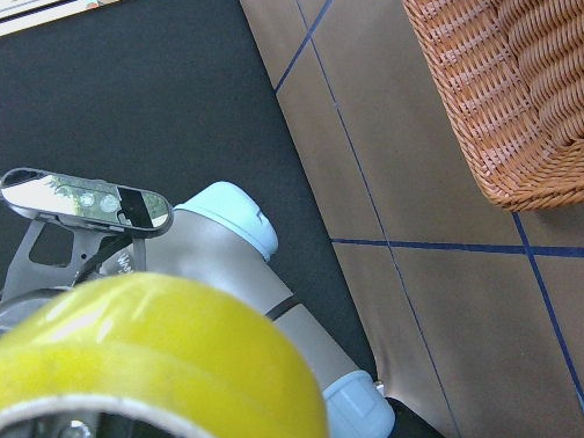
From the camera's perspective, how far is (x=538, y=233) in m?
0.55

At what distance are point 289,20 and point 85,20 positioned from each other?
1.871ft

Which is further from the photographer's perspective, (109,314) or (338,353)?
(338,353)

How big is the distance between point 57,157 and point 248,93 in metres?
0.50

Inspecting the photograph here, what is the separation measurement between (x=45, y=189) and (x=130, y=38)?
111.9 cm

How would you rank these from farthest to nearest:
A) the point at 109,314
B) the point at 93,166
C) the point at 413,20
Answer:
the point at 93,166
the point at 413,20
the point at 109,314

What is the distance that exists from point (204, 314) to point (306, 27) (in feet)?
3.01

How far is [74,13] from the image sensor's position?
127.8cm

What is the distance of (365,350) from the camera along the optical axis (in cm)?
141.1

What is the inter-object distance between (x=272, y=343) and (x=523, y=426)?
73.1cm

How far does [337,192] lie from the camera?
1166 millimetres

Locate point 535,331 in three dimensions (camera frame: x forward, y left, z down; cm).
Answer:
(62.6, -27.5, 12.8)

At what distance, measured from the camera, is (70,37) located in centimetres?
127.8

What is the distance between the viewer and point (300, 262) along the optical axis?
54.23 inches

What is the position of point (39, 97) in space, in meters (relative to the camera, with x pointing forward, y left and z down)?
(1.269, 0.615, -0.296)

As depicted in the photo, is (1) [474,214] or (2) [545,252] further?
(1) [474,214]

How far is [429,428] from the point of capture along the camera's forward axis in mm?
1153

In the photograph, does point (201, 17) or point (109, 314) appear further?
point (201, 17)

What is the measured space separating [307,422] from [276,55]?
1.18 meters

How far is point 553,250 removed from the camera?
539 mm

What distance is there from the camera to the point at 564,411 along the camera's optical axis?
24.90 inches

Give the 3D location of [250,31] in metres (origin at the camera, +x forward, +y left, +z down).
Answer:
(1.354, 0.105, -0.479)

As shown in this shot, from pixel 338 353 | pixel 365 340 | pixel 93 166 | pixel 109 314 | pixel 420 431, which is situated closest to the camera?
pixel 109 314
